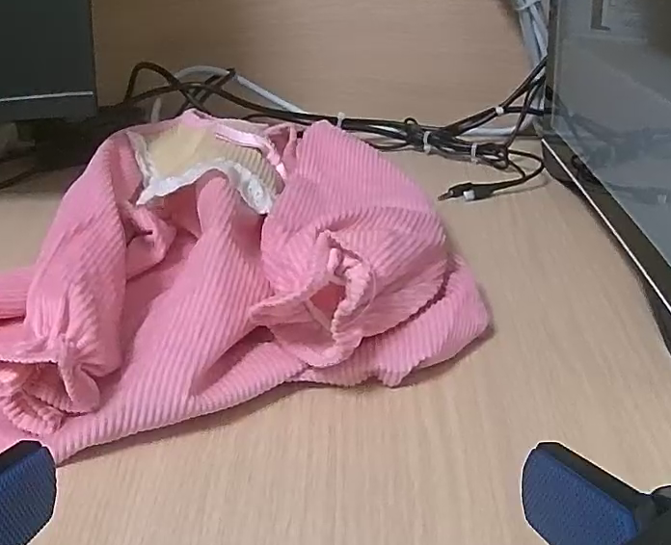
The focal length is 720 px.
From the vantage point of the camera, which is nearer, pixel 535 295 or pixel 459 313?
pixel 459 313

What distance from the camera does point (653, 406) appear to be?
32.3 centimetres

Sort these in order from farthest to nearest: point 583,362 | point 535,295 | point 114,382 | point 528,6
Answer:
point 528,6 → point 535,295 → point 583,362 → point 114,382

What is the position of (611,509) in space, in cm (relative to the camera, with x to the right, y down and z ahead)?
(4.2, 3.5, 9.9)

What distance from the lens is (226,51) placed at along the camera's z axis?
661 millimetres

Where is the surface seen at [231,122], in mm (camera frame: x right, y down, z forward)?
(-74, -108, 512)

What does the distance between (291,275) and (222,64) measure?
39.9 cm

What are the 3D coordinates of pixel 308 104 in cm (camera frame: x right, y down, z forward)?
(-2.5, -16.0, 67.9)

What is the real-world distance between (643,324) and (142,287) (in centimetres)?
27.9

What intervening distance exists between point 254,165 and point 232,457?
0.21 metres

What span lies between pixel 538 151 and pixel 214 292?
400 millimetres

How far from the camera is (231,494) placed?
28.1cm

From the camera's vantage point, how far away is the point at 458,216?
20.50 inches

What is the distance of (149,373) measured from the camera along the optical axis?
0.31 meters

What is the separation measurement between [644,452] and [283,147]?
1.087ft

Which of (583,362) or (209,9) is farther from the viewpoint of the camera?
(209,9)

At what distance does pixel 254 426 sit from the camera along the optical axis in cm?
31.8

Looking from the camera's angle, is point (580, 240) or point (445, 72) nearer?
point (580, 240)

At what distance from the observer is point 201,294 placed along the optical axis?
1.100 feet

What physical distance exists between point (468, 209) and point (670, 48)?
212mm

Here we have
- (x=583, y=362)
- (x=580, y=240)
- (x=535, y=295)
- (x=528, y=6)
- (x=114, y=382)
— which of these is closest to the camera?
(x=114, y=382)

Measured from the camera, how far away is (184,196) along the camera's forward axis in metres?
0.43

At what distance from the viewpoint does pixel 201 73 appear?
0.63 meters
